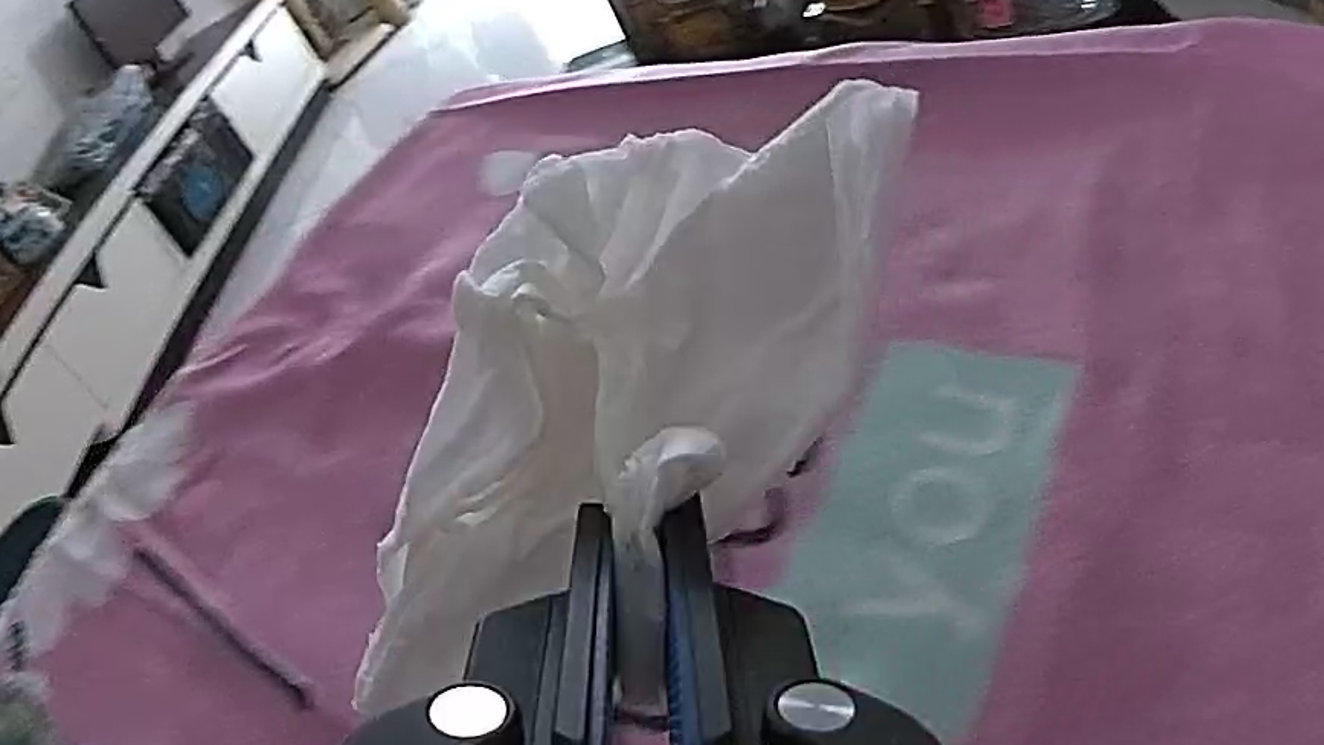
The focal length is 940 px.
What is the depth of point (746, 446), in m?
0.111
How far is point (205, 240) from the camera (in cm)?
209.5
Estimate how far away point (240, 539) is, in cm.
26.0
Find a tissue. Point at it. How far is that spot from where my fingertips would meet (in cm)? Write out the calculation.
Where the fingertips would meet: pixel (638, 559), depth ≈ 12.9 cm
Tissue: pixel (665, 296), depth ≈ 11.5 cm
Forward = object depth - fingertip depth = 11.5 - 12.9 = -1.4 cm
Right of the fingertips ≈ 0.3 cm
Down from the fingertips ≈ -3.7 cm
Straight-line distance = sqrt(forward^2 + right^2 + down^2) = sqrt((-1.4)^2 + 0.3^2 + (-3.7)^2) = 4.0 cm
